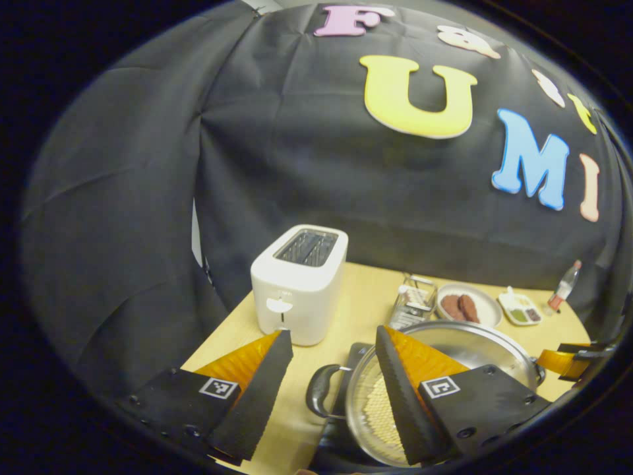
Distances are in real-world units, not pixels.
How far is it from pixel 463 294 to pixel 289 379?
51.9 centimetres

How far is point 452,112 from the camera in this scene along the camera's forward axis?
408 mm

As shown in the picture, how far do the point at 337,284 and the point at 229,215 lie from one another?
1.606 feet

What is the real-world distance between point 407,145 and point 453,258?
418 mm

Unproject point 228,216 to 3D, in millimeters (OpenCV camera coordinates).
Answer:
(-311, -86, 694)

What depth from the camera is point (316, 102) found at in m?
0.502

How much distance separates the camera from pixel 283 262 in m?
0.337

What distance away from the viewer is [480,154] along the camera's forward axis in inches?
17.07

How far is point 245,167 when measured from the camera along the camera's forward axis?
2.068 feet

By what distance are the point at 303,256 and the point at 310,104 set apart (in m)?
0.502

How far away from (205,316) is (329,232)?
63.3 cm

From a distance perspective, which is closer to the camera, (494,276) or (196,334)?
(494,276)

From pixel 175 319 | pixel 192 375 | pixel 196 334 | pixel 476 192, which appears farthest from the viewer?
pixel 196 334

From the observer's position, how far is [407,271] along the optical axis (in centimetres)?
63.4

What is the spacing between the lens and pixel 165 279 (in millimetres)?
528

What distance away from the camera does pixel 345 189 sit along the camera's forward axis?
583 millimetres

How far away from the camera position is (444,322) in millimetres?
244

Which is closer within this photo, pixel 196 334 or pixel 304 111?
pixel 304 111

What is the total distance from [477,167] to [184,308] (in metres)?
1.071

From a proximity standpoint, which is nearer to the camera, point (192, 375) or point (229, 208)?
point (192, 375)

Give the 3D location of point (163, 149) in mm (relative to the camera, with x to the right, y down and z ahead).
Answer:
(-458, -295, 449)

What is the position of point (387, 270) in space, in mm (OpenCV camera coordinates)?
(227, 122, 643)

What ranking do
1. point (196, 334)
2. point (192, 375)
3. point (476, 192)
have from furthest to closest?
point (196, 334) → point (476, 192) → point (192, 375)
